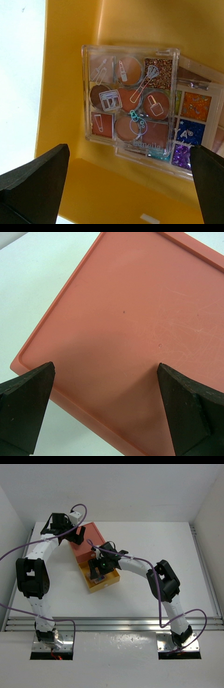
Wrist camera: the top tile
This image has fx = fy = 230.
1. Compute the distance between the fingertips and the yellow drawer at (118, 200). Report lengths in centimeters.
roughly 6.0 cm
